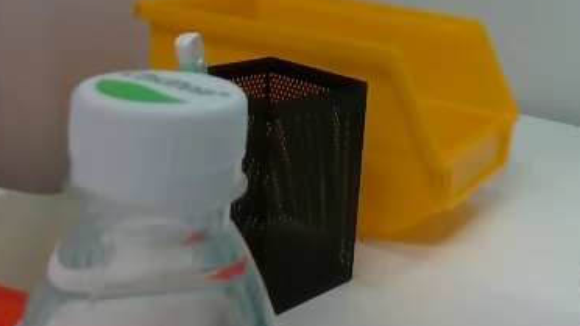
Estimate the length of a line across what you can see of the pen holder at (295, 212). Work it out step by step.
True size ≈ 12.5 cm
Edges: (285, 61), (320, 294)
Apparent size = √((320 - 285)² + (294 - 61)²) = 236 px
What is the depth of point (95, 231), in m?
0.174
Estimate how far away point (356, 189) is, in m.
0.495
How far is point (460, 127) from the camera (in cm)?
64.2
